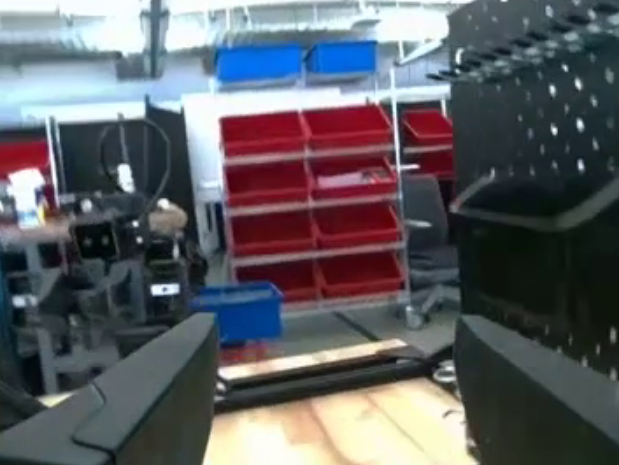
Depth-wise, the surface at (81, 97) exceeds the surface at (120, 253) by 3.71 metres.
The surface at (25, 71) lies at roughly 4.22 metres from the camera.
The range from the camera to the surface at (497, 383) is 0.09 metres.
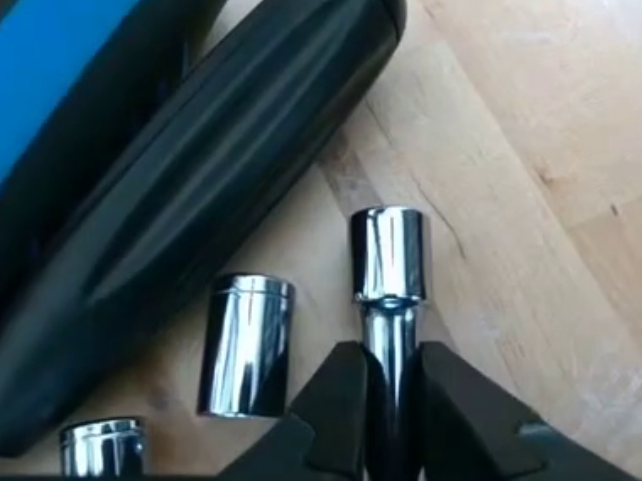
The surface at (414, 98) lies at roughly 0.12 metres from the camera.
The range from the camera to the surface at (139, 73) is 0.10 metres.
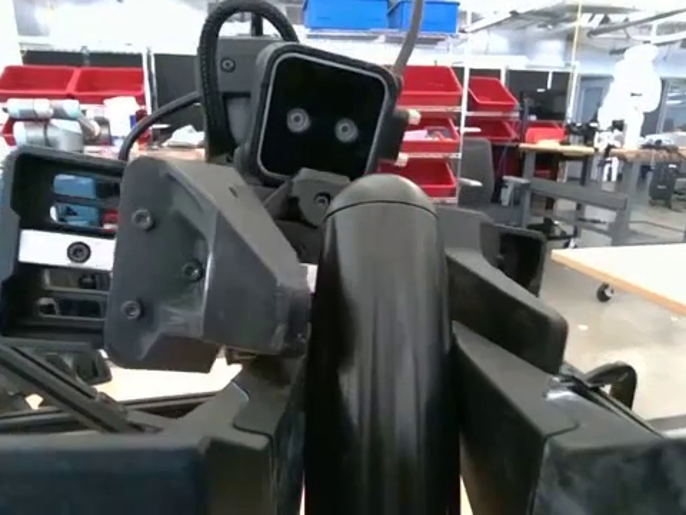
The surface at (475, 160) lies at roughly 3.57 metres from the camera.
The range from the camera to the surface at (415, 73) is 3.39 metres.
